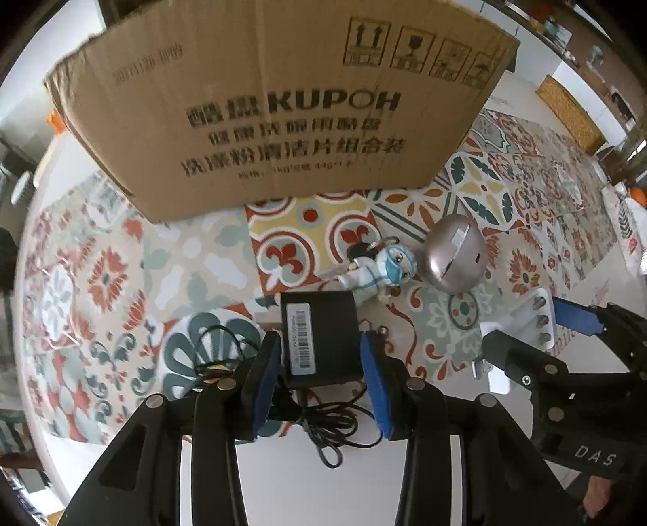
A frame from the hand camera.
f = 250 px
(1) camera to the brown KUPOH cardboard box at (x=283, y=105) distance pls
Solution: I'd estimate 9.5 cm.
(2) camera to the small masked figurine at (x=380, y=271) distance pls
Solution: I'd estimate 14.7 cm.
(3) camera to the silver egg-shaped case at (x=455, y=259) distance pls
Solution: I'd estimate 14.5 cm.
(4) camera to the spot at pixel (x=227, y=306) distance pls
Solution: I'd estimate 15.6 cm.
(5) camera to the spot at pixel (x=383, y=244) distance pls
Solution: I'd estimate 17.5 cm.
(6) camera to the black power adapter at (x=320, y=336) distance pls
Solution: I'd estimate 12.5 cm.
